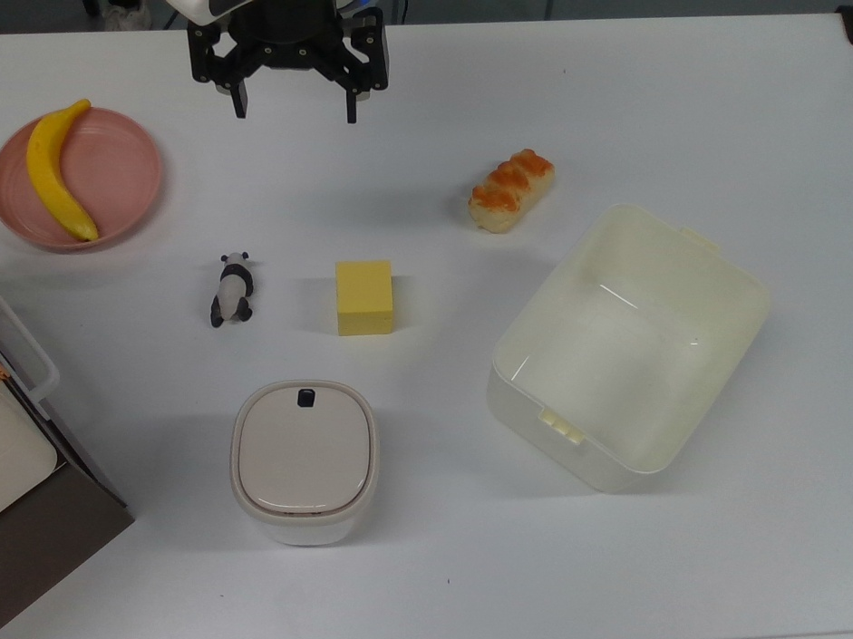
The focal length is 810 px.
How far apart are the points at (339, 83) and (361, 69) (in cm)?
2.1
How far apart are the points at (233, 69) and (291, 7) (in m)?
0.10
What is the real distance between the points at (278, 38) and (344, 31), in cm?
5.9
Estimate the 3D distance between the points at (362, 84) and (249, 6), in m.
0.13
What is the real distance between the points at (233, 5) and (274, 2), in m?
0.04
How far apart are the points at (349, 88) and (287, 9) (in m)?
0.11
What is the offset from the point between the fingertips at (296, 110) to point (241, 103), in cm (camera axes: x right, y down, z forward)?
-4.4, -0.1, -1.6
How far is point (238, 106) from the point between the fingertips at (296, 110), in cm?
4.9
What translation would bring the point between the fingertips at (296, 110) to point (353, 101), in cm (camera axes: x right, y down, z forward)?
4.8, -0.1, -2.3
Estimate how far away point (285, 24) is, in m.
0.55
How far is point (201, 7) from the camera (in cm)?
48.3
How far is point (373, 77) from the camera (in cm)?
62.4
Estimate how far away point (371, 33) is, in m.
0.58
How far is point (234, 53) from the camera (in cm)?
63.6
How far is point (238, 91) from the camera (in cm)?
65.4
